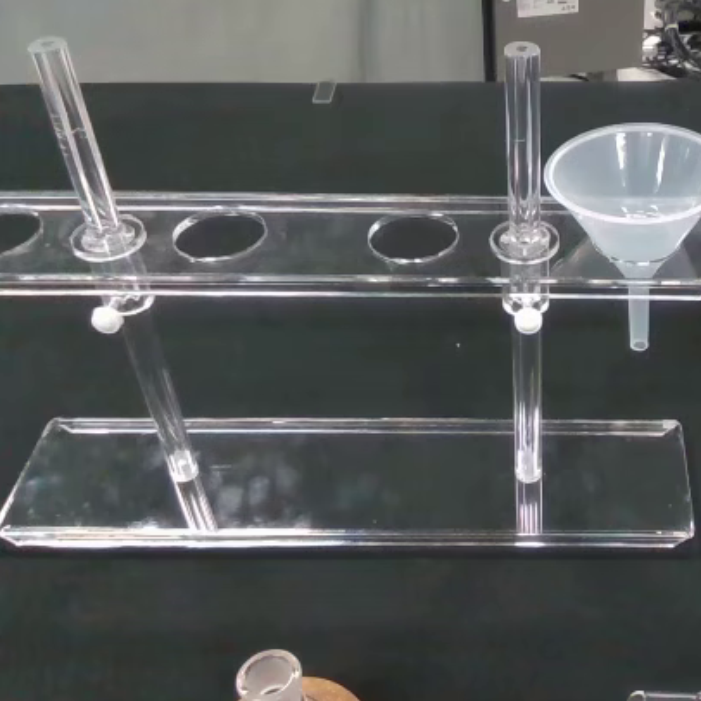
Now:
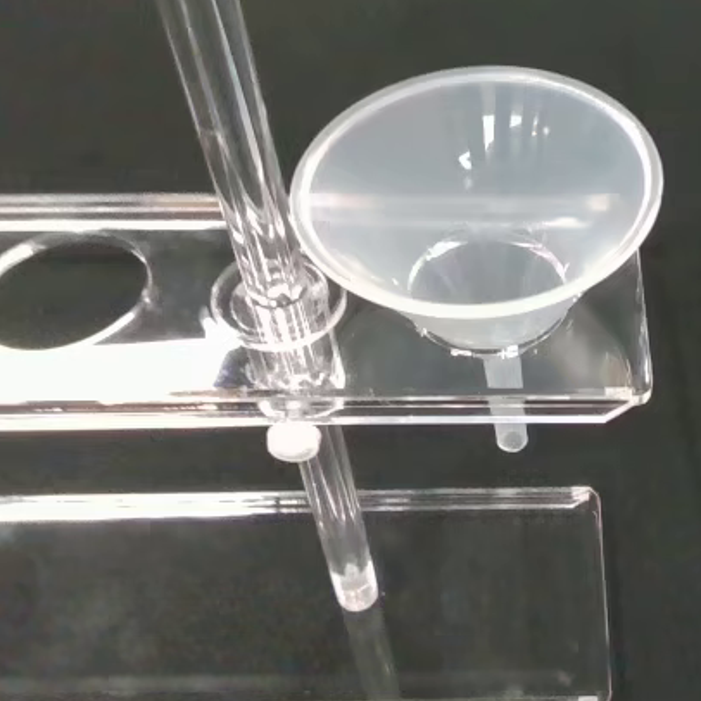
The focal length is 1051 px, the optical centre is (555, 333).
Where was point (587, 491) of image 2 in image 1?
[674, 422]
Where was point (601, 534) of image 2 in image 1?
[684, 446]
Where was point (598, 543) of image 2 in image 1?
[681, 451]
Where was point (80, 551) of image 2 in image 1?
[347, 450]
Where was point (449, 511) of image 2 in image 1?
[582, 434]
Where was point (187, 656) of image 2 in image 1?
[422, 506]
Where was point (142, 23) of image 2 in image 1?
[347, 147]
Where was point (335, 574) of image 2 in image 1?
[519, 449]
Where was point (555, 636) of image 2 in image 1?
[655, 502]
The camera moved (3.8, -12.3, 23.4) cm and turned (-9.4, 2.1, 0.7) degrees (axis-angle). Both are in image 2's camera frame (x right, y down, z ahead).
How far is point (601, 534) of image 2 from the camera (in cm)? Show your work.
Same point in image 1: (684, 446)
Lens distortion: small
Corrected for the turn = (684, 446) rotated by (9.4, -2.1, -0.7) degrees = (645, 272)
Shift in y = 272 - 534 = -262 px
Pixels from centre = 272 - 333 = -61 px
Depth = (focal length · move down - pixels from centre · move ahead) / shift = (1051 · (-12.3) - (-61) · 23.4) / (-262) = (-12927.3 - (-1427.4)) / (-262) = -11499.9 / (-262) = 43.9 cm
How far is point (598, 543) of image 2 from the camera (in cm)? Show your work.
Same point in image 1: (681, 451)
Lens distortion: small
Corrected for the turn = (681, 451) rotated by (9.4, -2.1, -0.7) degrees = (642, 277)
Shift in y = 277 - 543 = -266 px
Pixels from centre = 277 - 333 = -56 px
Depth = (focal length · move down - pixels from centre · move ahead) / shift = (1051 · (-12.3) - (-56) · 23.4) / (-266) = (-12927.3 - (-1310.4)) / (-266) = -11616.9 / (-266) = 43.7 cm
